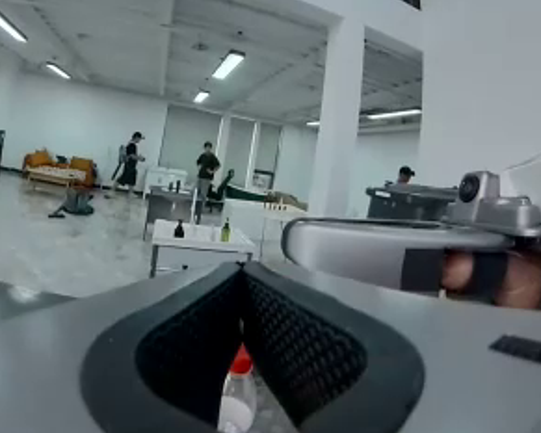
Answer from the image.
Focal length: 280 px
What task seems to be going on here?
Picking up or handling a bottle
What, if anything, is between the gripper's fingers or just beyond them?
A white bottle with a red cap
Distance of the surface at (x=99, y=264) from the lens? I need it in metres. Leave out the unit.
2.68
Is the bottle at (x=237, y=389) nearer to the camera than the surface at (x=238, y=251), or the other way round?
bottle at (x=237, y=389)
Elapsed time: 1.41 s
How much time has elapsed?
The elapsed time is 1.41 s.
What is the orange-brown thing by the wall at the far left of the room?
It looks like a sofa or couch.
